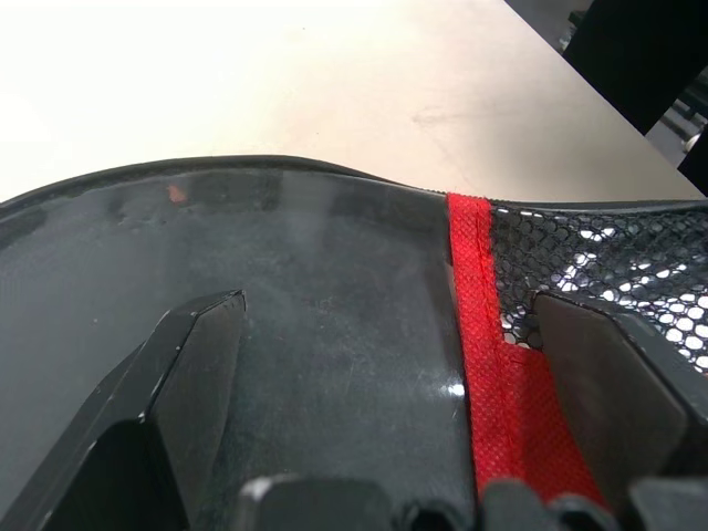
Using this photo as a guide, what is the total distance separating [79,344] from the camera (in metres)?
0.105

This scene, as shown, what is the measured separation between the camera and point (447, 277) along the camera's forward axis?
0.378 feet

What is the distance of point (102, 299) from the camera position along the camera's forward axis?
112mm

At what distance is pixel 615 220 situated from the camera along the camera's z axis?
11.5 centimetres

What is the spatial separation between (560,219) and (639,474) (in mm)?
67

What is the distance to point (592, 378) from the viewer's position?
78 millimetres

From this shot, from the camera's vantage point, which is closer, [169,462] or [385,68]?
[169,462]

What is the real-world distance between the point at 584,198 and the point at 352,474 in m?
0.147

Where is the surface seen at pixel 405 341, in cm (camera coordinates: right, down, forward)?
(1.2, 1.7, 10.6)

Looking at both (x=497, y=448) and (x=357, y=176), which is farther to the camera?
(x=357, y=176)

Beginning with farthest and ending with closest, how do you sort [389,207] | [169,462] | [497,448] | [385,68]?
[385,68]
[389,207]
[497,448]
[169,462]

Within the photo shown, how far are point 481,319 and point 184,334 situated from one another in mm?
68

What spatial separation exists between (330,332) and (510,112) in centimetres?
16.3

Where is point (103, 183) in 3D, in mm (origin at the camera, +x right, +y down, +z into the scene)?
(-76, -26, 131)

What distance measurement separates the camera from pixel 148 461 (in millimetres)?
60

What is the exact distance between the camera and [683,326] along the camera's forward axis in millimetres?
104

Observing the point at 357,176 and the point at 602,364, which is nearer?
the point at 602,364

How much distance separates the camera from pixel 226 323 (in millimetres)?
89

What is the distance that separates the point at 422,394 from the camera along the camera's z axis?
0.323 feet

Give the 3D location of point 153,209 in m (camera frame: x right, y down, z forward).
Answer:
(-0.061, -0.018, 0.130)

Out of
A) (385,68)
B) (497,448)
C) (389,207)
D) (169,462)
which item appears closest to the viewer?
(169,462)

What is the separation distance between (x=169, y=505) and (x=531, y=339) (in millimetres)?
81

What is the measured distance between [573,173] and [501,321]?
0.114m
